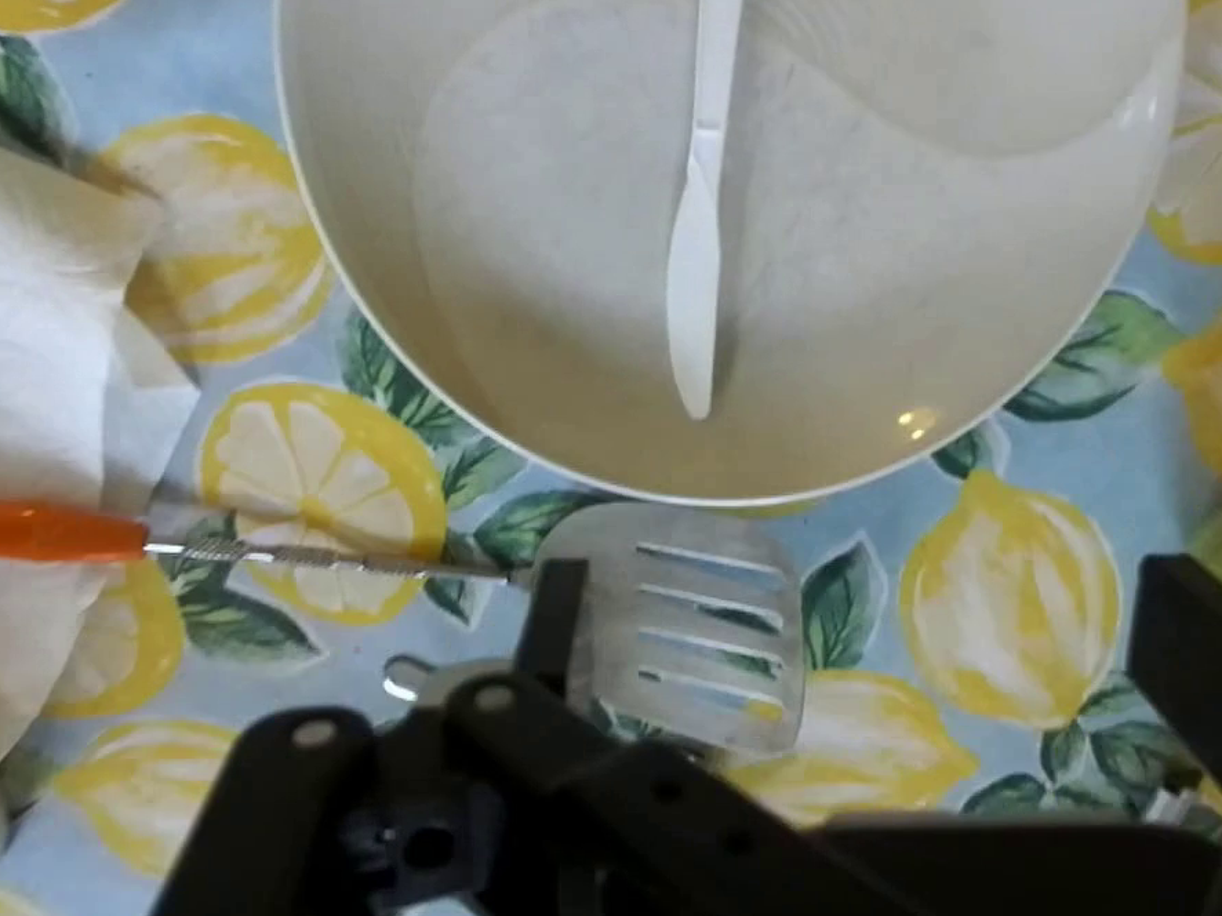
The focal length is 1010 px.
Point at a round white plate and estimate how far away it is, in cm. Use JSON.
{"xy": [962, 266], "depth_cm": 27.9}
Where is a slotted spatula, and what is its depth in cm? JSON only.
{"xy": [686, 626], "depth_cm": 30.6}
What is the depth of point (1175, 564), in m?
0.150
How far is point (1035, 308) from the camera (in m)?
0.271
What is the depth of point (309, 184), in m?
0.257
